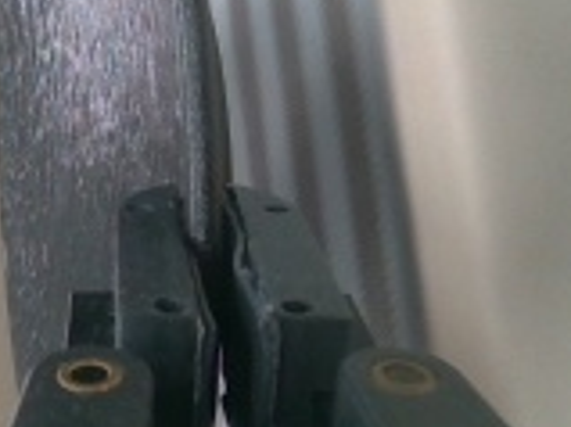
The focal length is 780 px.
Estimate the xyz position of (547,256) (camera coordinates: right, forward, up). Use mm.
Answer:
(47, 158, -8)

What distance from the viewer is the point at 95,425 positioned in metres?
0.06

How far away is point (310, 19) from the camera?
219 millimetres

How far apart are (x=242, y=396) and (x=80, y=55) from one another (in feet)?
0.31

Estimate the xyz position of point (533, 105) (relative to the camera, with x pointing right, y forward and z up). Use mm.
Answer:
(45, 160, 20)

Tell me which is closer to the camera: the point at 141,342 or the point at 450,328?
the point at 141,342

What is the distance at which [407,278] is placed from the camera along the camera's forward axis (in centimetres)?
19.2

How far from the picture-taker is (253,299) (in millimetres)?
82

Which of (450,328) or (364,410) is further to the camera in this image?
(450,328)

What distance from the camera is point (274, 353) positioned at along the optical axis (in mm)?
76

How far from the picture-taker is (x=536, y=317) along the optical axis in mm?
161

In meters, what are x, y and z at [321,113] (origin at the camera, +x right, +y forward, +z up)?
(0.009, 0.216, 0.027)

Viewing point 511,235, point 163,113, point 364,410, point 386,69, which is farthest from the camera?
point 386,69

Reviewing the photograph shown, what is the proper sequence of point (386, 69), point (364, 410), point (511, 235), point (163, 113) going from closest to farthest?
point (364, 410)
point (163, 113)
point (511, 235)
point (386, 69)

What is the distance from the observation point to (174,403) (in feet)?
0.26

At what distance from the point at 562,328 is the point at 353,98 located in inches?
3.08

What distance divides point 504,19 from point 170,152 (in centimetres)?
8.5

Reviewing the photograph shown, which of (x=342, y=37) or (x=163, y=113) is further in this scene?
(x=342, y=37)

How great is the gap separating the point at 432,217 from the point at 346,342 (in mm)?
102

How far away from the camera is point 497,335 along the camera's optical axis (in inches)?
6.56

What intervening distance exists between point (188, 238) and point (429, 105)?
0.307 ft

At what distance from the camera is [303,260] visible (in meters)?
0.09

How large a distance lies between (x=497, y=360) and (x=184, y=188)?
91 mm
